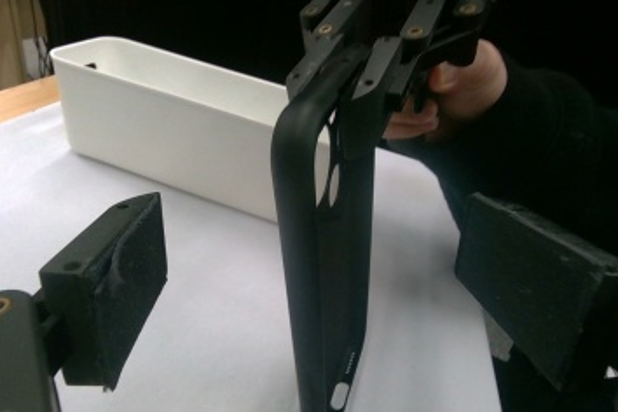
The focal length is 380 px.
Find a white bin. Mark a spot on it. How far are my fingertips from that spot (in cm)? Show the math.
Where the fingertips would meet: at (305, 216), depth ≈ 11.2 cm
White bin: at (170, 117), depth ≈ 31.2 cm
Forward = object depth - fingertip depth = 31.2 - 11.2 = 20.0 cm
Right of the fingertips ≈ -9.4 cm
Down from the fingertips ≈ -7.8 cm
Straight-line distance = sqrt(forward^2 + right^2 + down^2) = sqrt(20.0^2 + (-9.4)^2 + (-7.8)^2) = 23.4 cm
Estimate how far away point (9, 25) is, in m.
1.462
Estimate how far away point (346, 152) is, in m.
0.123
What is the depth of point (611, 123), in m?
0.238
